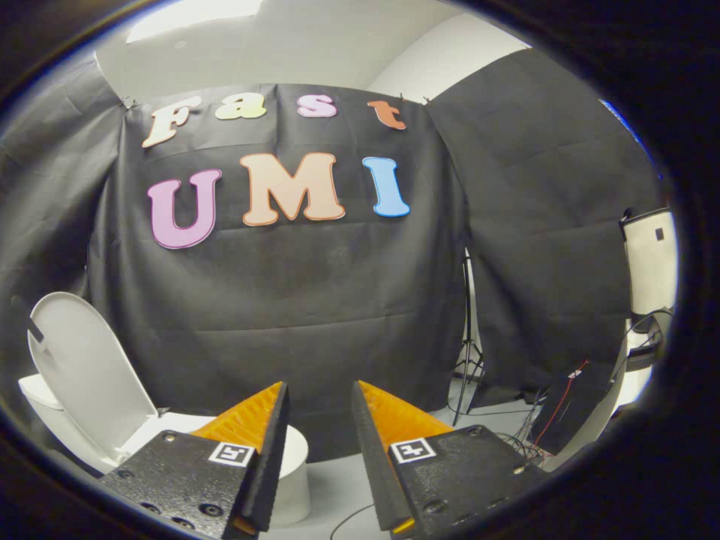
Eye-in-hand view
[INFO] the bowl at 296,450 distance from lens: 0.51 m.
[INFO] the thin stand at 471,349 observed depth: 1.00 m.
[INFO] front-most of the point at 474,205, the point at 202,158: The point at 202,158.
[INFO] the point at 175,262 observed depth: 0.59 m.
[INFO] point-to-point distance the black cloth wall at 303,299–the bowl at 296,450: 0.56 m.
